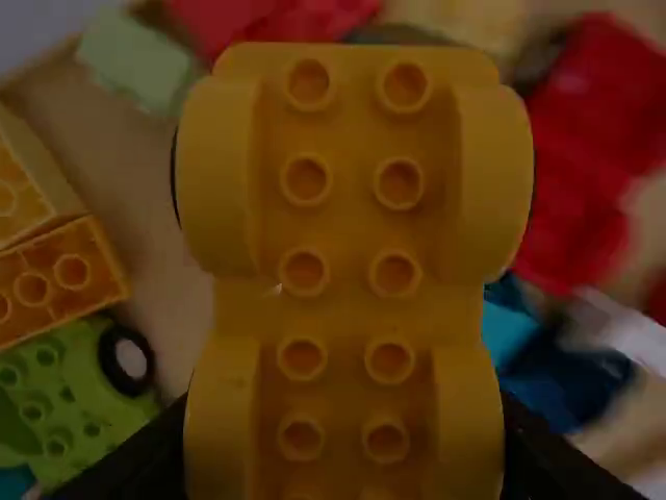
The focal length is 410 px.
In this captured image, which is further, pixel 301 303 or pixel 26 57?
pixel 26 57

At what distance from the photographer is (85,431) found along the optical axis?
5.96 inches

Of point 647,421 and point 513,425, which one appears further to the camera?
point 647,421

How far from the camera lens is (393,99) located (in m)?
0.070

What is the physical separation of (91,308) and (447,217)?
137 millimetres

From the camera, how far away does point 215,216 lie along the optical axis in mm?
63

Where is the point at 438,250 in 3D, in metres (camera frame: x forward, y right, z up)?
(0.070, 0.017, 0.001)

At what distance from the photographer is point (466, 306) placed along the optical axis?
0.074 meters

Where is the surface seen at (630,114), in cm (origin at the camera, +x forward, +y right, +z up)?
(13.8, 9.9, 4.8)

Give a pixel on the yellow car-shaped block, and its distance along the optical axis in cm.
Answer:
[348, 228], 7.1 cm

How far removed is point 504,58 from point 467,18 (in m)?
0.019

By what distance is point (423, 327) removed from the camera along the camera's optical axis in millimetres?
74

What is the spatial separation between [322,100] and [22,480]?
7.31 inches

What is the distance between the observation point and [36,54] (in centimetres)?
15.7

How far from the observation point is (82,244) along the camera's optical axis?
0.478ft

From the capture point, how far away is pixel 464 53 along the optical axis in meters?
0.074

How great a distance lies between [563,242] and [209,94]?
0.128 meters

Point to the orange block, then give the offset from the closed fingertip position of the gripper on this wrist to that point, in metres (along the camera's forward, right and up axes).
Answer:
(62, 280), offset (0.050, -0.101, 0.025)

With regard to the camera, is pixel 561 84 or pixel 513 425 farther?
pixel 561 84
